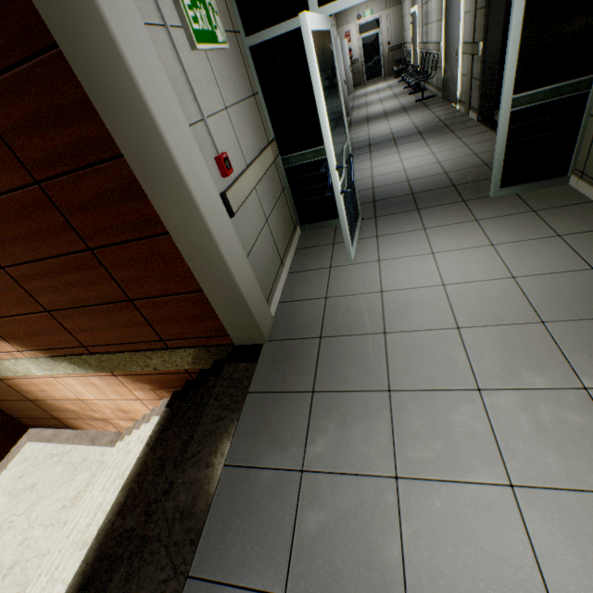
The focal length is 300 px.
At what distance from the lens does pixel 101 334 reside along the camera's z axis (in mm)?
2902

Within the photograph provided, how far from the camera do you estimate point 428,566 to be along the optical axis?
1.23 metres

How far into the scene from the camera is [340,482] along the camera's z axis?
5.10 ft

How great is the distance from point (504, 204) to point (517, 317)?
175cm

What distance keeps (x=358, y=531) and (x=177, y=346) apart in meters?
2.11

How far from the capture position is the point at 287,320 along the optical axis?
105 inches

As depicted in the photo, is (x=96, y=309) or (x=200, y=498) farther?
(x=96, y=309)

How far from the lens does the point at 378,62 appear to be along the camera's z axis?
1522 cm

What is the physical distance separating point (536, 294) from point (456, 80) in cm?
674

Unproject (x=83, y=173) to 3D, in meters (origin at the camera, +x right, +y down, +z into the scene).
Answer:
(-1.30, -0.75, 1.81)

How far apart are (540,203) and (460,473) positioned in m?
2.91

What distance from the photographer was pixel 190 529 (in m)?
1.58

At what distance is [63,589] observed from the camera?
90.5 inches

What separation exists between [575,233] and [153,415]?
4704 millimetres

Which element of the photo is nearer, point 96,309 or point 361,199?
point 96,309

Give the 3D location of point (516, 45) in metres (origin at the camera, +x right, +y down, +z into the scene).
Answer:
(1.88, -2.14, 2.54)

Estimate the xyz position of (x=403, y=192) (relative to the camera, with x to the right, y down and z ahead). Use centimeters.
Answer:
(148, -144, 409)

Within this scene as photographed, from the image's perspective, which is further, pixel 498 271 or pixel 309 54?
pixel 498 271

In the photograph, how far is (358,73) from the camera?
50.9 feet

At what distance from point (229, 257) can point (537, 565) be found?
2.14 m

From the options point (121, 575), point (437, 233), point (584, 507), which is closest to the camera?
point (584, 507)

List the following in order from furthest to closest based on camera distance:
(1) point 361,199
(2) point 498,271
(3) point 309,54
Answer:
1. (1) point 361,199
2. (2) point 498,271
3. (3) point 309,54

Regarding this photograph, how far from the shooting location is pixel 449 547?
1.25 meters
